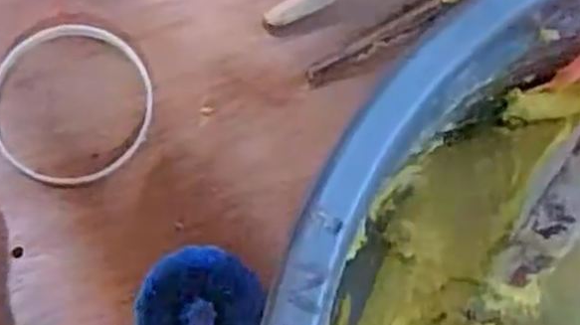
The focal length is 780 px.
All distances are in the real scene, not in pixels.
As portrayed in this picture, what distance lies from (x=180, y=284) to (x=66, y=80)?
13.9cm

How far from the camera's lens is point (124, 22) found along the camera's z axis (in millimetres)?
439

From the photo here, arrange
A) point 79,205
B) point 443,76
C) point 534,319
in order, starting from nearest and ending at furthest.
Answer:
1. point 443,76
2. point 534,319
3. point 79,205

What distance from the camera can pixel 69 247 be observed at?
41.7 cm

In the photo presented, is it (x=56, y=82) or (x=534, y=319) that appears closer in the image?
(x=534, y=319)

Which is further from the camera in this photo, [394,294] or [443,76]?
[394,294]

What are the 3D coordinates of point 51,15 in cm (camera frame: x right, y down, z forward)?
(-13.8, -8.5, 43.3)

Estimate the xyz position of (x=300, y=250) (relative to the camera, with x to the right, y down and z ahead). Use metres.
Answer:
(0.003, 0.029, 0.263)

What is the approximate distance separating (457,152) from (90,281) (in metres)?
0.214

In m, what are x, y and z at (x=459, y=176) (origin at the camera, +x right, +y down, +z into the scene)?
(0.092, 0.007, 0.440)

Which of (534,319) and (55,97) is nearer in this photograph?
(534,319)

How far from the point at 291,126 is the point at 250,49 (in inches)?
2.08

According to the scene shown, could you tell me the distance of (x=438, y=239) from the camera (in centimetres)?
42.1

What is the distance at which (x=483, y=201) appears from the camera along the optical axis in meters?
0.421

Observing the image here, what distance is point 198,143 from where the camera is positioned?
0.440 meters

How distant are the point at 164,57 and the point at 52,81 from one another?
0.216 feet

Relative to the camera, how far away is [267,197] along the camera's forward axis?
1.461ft

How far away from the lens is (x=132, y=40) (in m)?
0.440

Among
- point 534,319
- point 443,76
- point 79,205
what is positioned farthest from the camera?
point 79,205

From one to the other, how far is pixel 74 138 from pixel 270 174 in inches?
4.44

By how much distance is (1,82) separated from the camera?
0.419m

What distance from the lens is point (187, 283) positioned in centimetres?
37.5

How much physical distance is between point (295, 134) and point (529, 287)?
0.503ft
